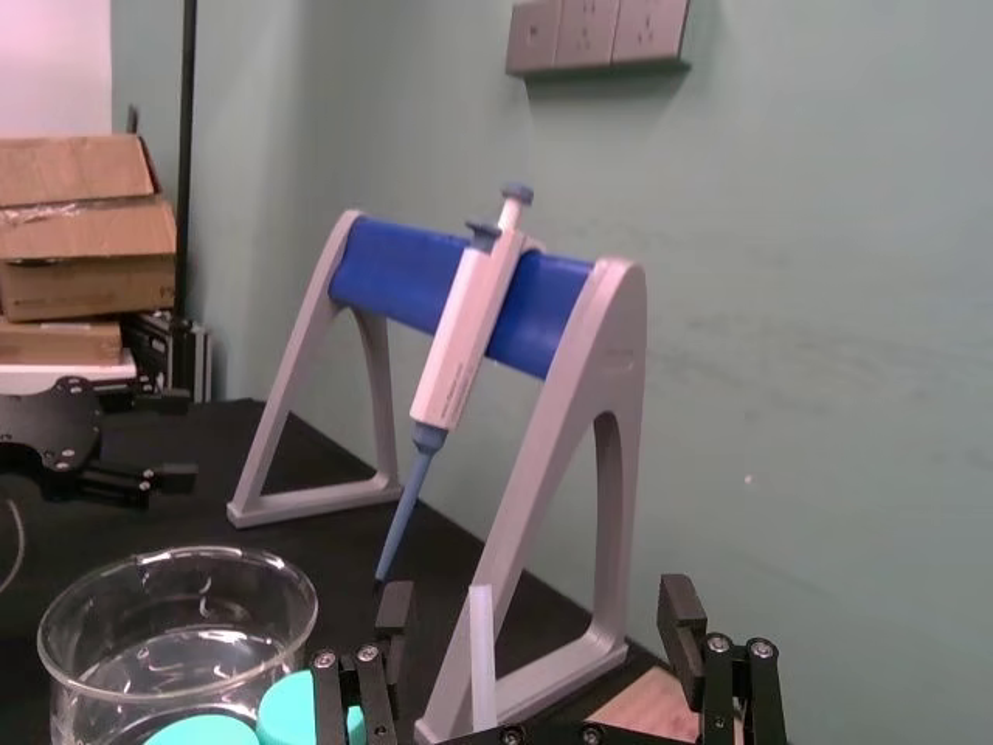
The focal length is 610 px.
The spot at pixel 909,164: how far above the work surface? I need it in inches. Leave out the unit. 15.2
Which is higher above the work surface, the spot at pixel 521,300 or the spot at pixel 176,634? spot at pixel 521,300
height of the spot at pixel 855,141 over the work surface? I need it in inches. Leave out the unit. 15.9
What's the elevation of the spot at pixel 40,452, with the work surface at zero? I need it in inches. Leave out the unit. 4.7
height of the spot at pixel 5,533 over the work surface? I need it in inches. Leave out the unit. 0.0
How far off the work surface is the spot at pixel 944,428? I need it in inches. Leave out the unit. 6.5
